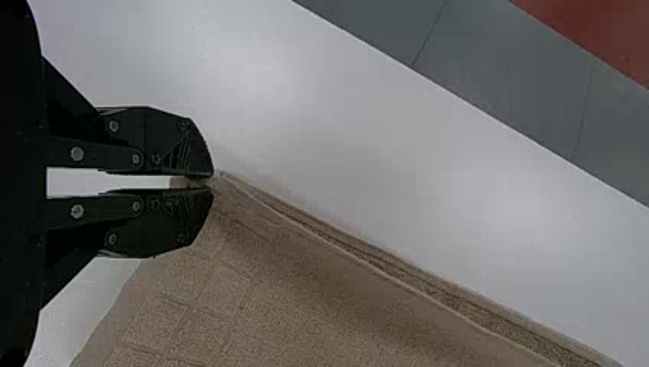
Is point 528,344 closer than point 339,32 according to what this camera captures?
Yes

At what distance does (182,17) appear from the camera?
0.294 meters

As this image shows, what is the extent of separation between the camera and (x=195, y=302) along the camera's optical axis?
23.0 centimetres

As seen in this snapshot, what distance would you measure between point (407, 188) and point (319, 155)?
0.275 feet

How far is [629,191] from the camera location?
1.475 metres

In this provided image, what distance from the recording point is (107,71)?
0.263 m

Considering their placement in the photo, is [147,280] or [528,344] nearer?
[147,280]

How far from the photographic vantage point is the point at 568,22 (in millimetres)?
1786

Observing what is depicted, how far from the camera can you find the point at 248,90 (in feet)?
0.938

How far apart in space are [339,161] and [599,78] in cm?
205.1

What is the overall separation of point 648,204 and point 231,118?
1945mm

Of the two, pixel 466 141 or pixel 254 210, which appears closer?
pixel 254 210

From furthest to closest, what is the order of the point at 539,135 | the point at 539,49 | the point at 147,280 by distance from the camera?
the point at 539,49
the point at 539,135
the point at 147,280

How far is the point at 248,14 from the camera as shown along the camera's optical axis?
1.020ft

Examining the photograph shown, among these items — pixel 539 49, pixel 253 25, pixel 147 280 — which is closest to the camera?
pixel 147 280

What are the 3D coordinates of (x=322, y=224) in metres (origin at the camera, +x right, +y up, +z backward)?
(-0.002, -0.033, -0.262)

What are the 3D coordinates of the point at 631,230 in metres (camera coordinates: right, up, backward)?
(0.315, -0.049, -0.337)

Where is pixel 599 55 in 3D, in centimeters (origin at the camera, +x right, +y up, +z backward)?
(146.7, 67.7, -175.3)

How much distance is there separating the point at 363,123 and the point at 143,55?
19.6cm

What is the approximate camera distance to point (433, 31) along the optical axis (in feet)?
4.982

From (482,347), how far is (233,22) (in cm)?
35.3

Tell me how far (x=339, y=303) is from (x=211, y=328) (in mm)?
92

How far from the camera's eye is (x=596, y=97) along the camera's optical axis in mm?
1637
